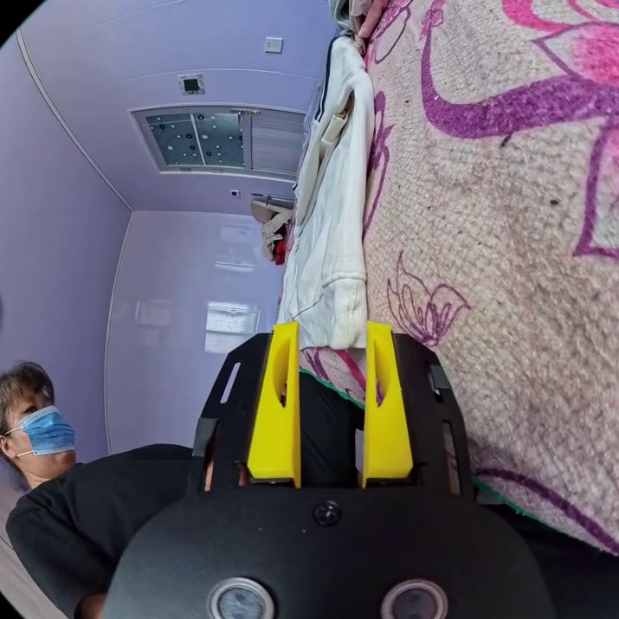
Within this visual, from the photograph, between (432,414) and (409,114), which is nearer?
(432,414)

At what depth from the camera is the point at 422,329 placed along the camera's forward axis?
131 mm

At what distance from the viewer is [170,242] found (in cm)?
304.5

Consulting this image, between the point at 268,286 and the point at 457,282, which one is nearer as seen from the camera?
the point at 457,282

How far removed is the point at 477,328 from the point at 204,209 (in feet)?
11.948

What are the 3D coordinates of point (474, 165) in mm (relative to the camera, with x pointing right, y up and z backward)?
(68, 63, -79)

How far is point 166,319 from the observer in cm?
290.3

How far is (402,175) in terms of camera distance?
146 millimetres

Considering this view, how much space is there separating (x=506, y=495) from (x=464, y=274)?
0.110m

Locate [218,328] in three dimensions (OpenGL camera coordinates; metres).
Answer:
(-1.142, -0.227, -2.963)

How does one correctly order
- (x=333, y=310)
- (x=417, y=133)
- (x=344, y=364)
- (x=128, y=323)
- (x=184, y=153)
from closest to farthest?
(x=417, y=133), (x=333, y=310), (x=344, y=364), (x=184, y=153), (x=128, y=323)

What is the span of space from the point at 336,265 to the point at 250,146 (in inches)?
93.70

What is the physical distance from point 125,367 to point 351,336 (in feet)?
12.002

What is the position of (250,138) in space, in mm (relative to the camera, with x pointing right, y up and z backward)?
(-543, 1519, -1864)

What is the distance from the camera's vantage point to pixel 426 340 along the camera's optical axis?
130mm

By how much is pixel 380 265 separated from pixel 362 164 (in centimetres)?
11.1

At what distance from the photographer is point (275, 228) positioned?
273.1 centimetres

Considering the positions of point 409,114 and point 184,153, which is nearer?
point 409,114

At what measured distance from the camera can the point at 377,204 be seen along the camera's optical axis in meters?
0.183

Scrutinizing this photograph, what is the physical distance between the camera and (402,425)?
0.217ft

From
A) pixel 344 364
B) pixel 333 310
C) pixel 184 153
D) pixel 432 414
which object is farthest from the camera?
pixel 184 153

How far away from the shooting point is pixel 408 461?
0.056 m

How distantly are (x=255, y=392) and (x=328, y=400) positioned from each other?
462mm
